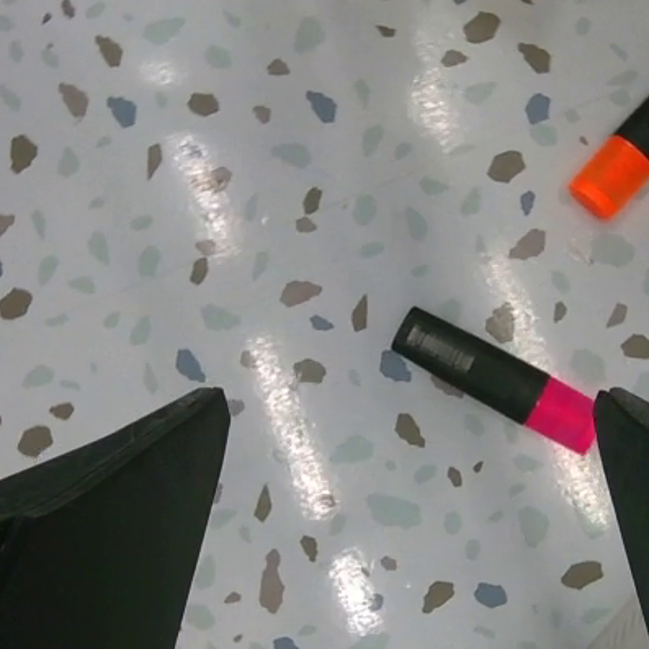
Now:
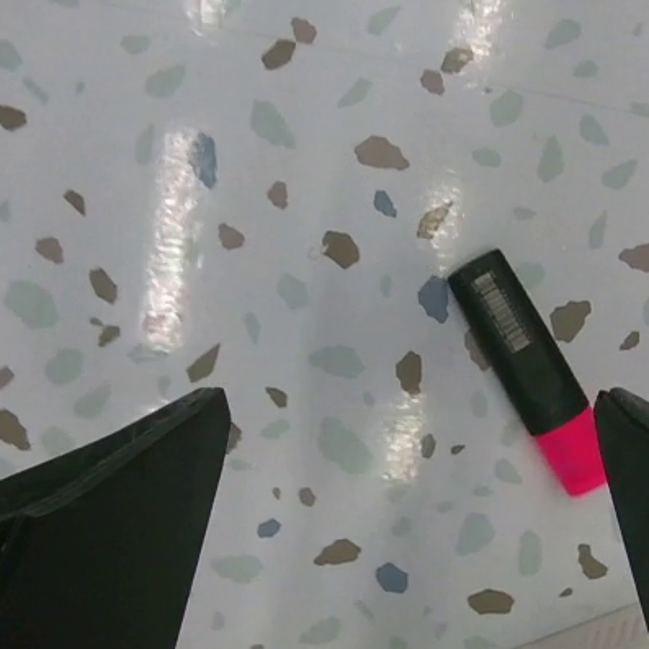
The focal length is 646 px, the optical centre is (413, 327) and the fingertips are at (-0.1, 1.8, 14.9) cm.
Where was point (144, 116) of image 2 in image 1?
[140, 361]
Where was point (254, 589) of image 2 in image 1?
out of view
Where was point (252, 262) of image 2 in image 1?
[256, 414]
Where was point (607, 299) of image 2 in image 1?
[520, 292]
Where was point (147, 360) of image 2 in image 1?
[224, 522]
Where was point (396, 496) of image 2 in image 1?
[454, 527]
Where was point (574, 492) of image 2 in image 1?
[582, 450]
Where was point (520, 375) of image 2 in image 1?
[482, 385]
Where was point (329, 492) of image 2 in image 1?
[403, 551]
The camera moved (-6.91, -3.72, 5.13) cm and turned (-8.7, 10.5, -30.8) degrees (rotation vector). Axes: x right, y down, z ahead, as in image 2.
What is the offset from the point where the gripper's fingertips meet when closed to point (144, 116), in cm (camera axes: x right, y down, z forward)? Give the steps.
Match in image 1: (140, 361)
Lens distortion: small
Corrected for the turn = (140, 361) rotated by (8.7, -10.5, 30.8) degrees = (37, 69)
Shift in x = 37 - 144 = -107 px
Pixels from centre = 37 - 413 = -376 px
Depth = (focal length * move right - pixels from centre * move ahead) / shift = (646 * (-6.91) - (-376) * 5.13) / (-107) = (-4463.86 - (-1928.88)) / (-107) = -2534.98 / (-107) = 23.7 cm
Right of the camera = (x - centre x) * depth / focal length = (144 - 413) * 23.7 / 646 = -9.9 cm
Down from the camera = (y - centre y) * depth / focal length = (116 - 327) * 23.7 / 646 = -7.7 cm
Offset = (right, down, depth) - fingertips = (-9.9, -7.7, 23.7) - (-0.1, 1.8, 14.9) = (-9.8, -9.5, 8.8) cm
Is that point where the fingertips would close? no
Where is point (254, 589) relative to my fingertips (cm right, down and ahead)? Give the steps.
Match in image 1: out of view, so can't triangulate
Estimated depth ~ 26.8 cm
Right of the camera ~ -6.7 cm
Down from the camera ~ 11.0 cm
Offset = (right, down, depth) - fingertips = (-6.7, 11.0, 26.8) - (-0.1, 1.8, 14.9) = (-6.6, 9.2, 11.9) cm
Is that point where the fingertips would close? no
